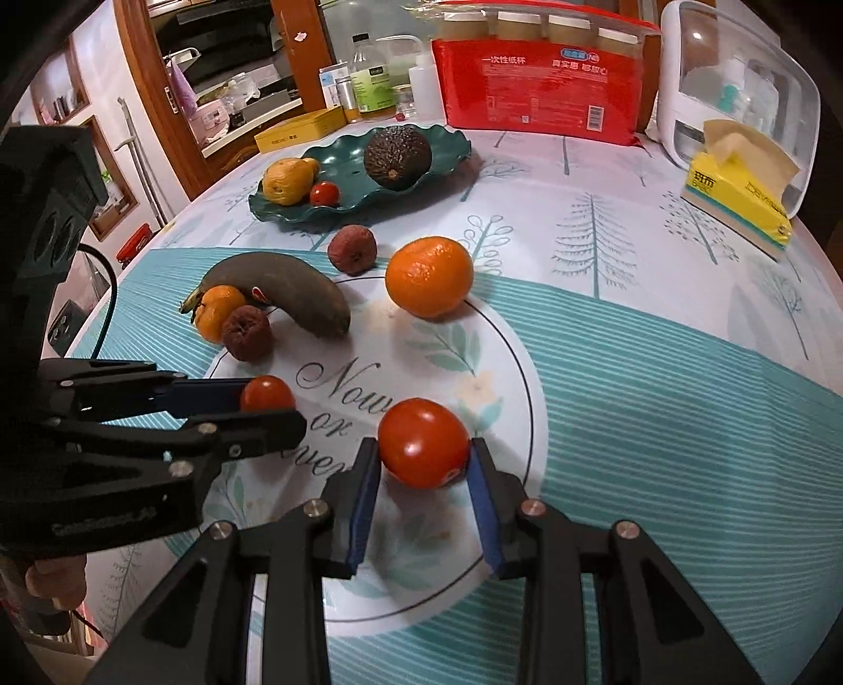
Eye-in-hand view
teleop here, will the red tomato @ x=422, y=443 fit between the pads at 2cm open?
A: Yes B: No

B

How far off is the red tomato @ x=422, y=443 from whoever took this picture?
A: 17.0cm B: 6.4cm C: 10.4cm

C

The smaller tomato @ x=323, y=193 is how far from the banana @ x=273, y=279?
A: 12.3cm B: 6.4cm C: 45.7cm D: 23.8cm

A

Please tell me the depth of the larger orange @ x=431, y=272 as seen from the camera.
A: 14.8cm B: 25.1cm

A

